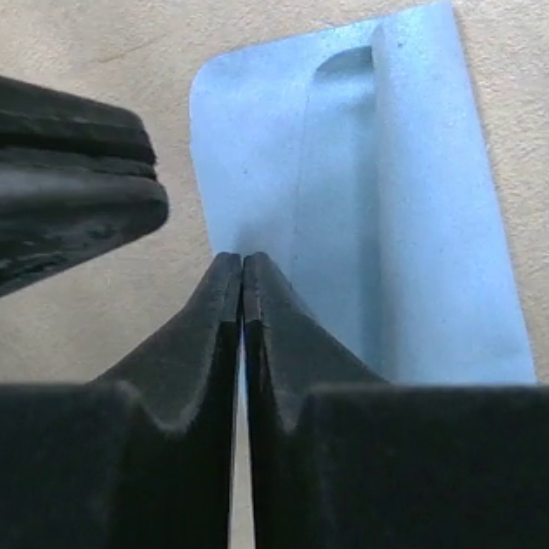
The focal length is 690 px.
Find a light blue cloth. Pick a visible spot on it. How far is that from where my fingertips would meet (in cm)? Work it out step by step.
Where the fingertips would meet: pixel (242, 267), depth: about 15.0 cm
Light blue cloth: pixel (337, 150), depth: about 14.0 cm
Ahead = object depth - fingertip depth = 14.0 - 15.0 = -1.0 cm
Right of the fingertips: about 2.0 cm
Down from the fingertips: about -2.5 cm
Distance = sqrt(ahead^2 + right^2 + down^2) = sqrt((-1.0)^2 + 2.0^2 + (-2.5)^2) = 3.4 cm
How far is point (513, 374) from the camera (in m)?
0.133
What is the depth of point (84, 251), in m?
0.082
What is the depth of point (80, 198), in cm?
7.2
